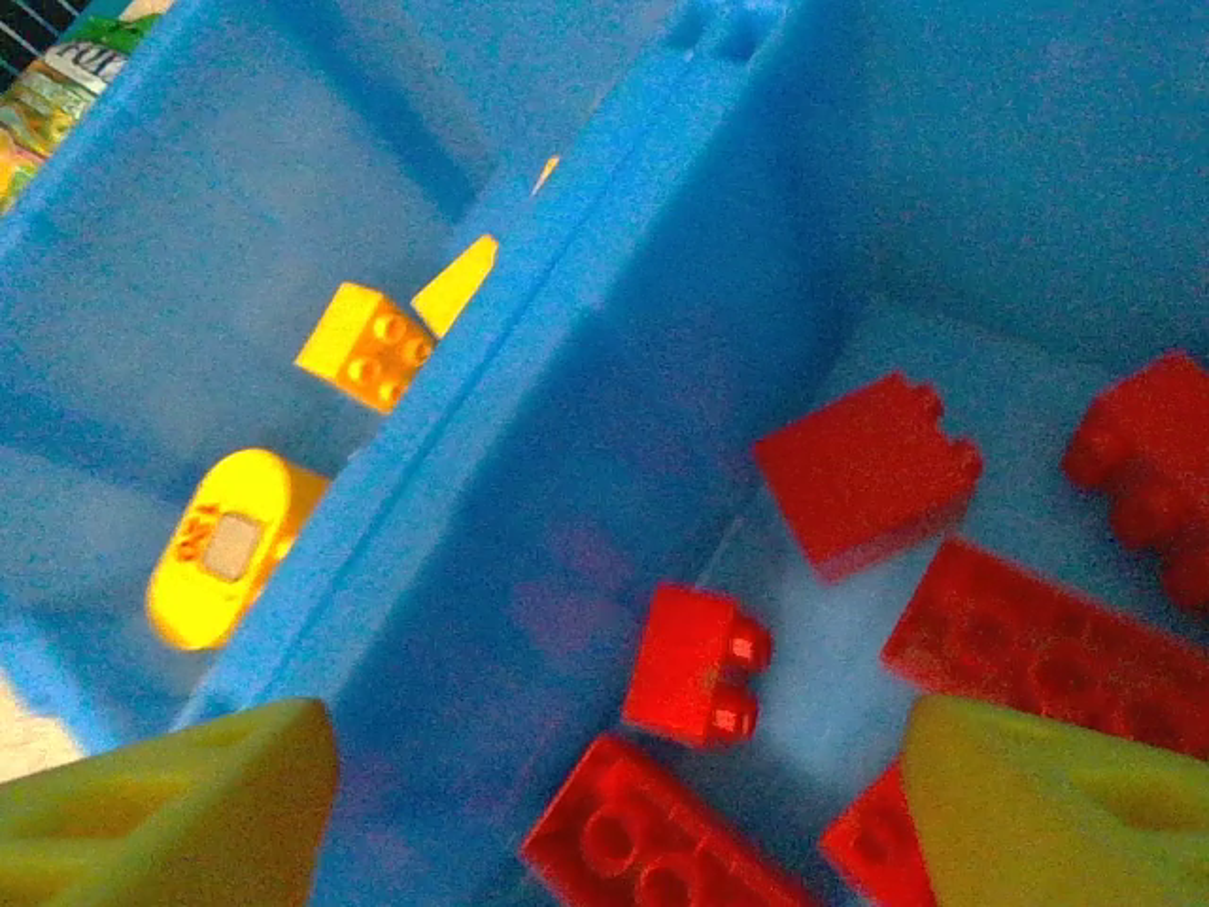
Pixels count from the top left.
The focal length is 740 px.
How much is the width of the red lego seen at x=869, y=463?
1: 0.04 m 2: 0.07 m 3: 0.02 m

1

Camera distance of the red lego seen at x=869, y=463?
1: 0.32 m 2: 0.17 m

2

